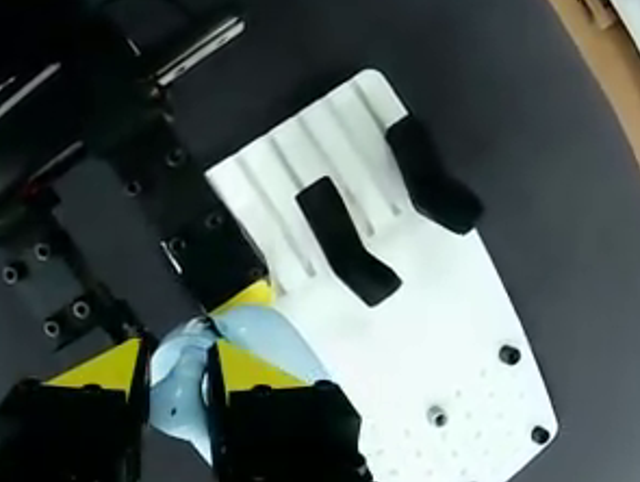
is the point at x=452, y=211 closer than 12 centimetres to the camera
Nope.
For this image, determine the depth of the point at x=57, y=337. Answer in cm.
11.8 centimetres.
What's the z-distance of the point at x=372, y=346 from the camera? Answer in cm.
25.9 centimetres.
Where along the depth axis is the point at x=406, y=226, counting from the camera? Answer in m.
0.262 metres.
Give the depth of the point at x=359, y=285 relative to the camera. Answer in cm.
22.6 centimetres.
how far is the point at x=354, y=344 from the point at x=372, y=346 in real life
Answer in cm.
1.1 centimetres.
